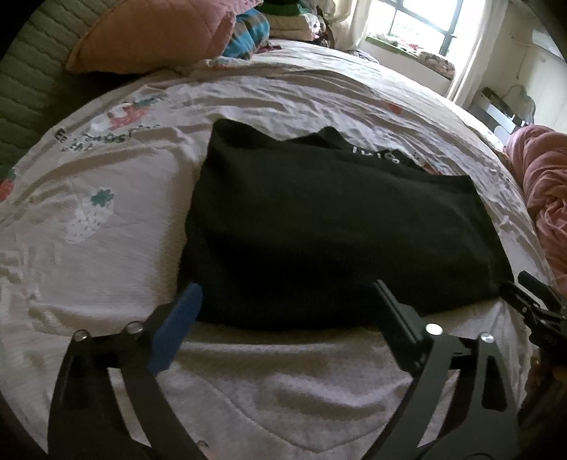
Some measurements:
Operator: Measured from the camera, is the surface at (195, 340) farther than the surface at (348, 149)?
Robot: no
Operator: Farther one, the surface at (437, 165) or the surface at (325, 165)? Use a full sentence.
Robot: Depth comparison of the surface at (437, 165) and the surface at (325, 165): the farther is the surface at (437, 165).
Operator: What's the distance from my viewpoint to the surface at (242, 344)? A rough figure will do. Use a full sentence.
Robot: The surface at (242, 344) is at a depth of 13 cm.
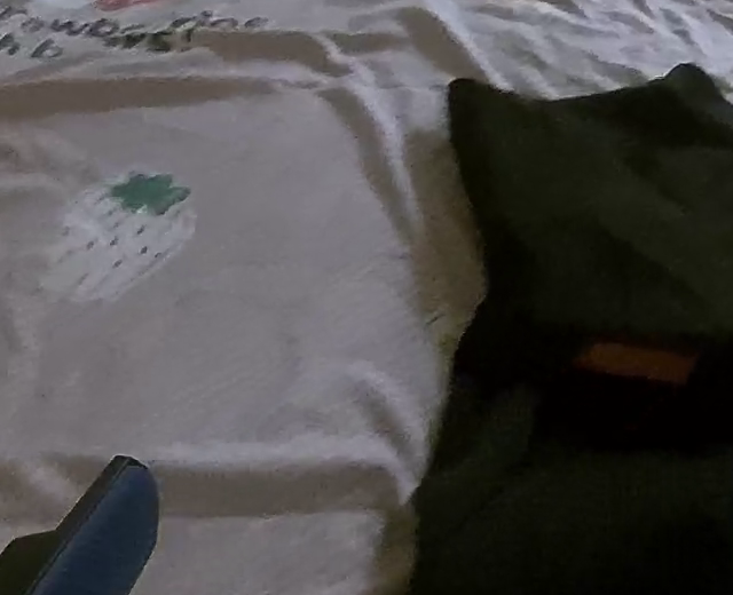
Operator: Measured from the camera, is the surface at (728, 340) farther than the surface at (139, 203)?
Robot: no
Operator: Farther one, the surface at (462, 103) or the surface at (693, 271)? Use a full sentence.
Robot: Depth comparison of the surface at (462, 103) and the surface at (693, 271): the farther is the surface at (462, 103).
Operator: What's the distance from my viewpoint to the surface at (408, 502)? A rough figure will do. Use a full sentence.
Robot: The surface at (408, 502) is at a depth of 22 cm.
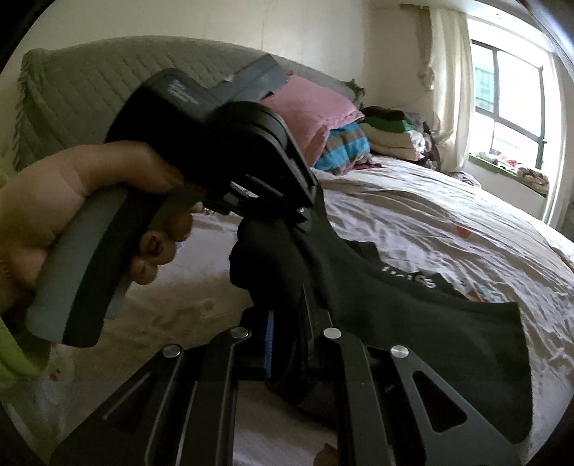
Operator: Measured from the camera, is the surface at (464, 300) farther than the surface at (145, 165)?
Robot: yes
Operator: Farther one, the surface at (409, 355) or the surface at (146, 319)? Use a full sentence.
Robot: Depth comparison of the surface at (409, 355) and the surface at (146, 319): the farther is the surface at (146, 319).
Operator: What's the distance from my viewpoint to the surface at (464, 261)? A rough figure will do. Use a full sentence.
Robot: The surface at (464, 261) is at a depth of 32 cm.
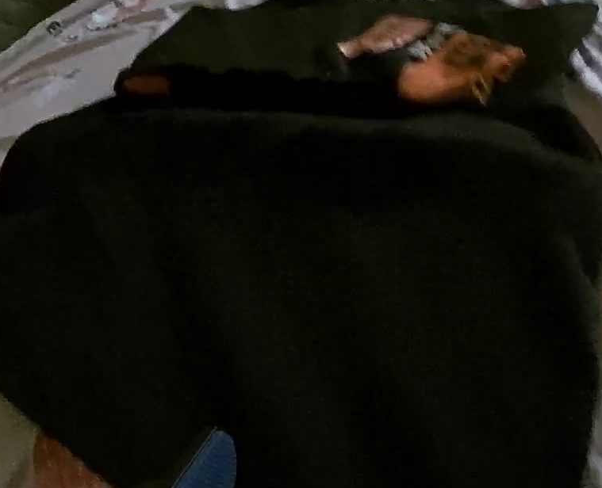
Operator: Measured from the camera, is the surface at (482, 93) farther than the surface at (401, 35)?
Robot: no
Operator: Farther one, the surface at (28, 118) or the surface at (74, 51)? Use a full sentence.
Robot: Depth comparison of the surface at (28, 118) and the surface at (74, 51): the farther is the surface at (74, 51).
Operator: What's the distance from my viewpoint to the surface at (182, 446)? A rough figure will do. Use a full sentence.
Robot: The surface at (182, 446) is at a depth of 16 cm.
